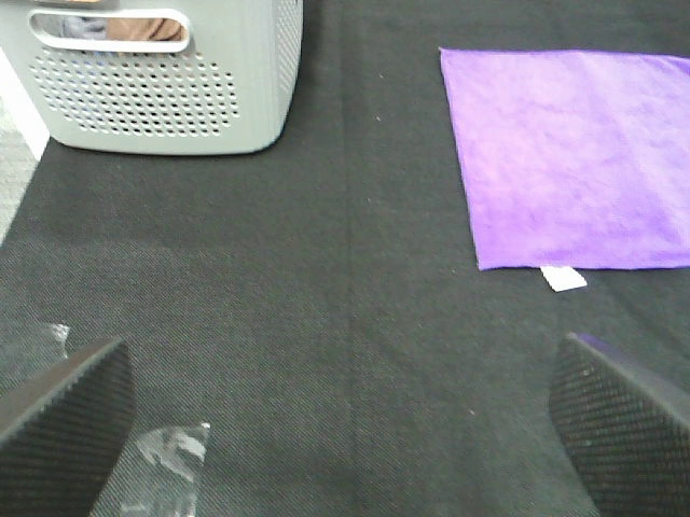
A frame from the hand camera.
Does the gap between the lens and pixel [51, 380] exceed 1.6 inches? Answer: Yes
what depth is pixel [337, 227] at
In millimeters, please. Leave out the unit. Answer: 372
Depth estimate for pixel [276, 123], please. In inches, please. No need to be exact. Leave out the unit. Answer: 16
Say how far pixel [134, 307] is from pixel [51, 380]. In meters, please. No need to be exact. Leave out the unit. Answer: 0.25
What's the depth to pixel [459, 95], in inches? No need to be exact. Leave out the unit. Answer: 18
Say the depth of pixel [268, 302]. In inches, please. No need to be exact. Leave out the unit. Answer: 13
